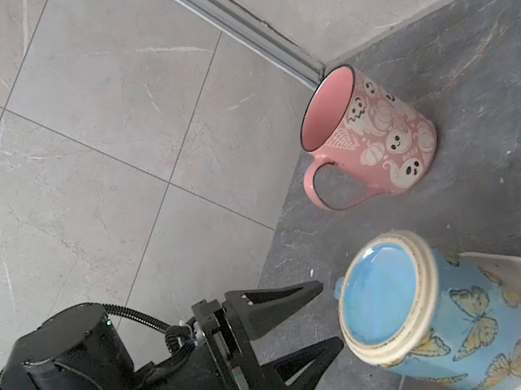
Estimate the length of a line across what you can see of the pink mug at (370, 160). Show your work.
Physical size: about 13.2 cm
Edges: (305, 115), (409, 188)
Size in the image = sqrt((409 - 305)^2 + (188 - 115)^2) = 127 px
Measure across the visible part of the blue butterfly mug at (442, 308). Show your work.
Physical size: about 7.7 cm
Edges: (416, 377), (462, 257)
Size in the image = sqrt((462 - 416)^2 + (377 - 257)^2) = 129 px
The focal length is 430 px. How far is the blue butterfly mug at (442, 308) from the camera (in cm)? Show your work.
Depth = focal length * physical size / size in the image = 430 * 7.7 / 129 = 25.7 cm
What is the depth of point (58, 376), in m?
0.262
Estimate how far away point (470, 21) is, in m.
0.466
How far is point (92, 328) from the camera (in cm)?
26.9
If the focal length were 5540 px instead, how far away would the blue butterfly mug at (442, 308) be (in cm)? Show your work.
Depth = focal length * physical size / size in the image = 5540 * 7.7 / 129 = 330.7 cm
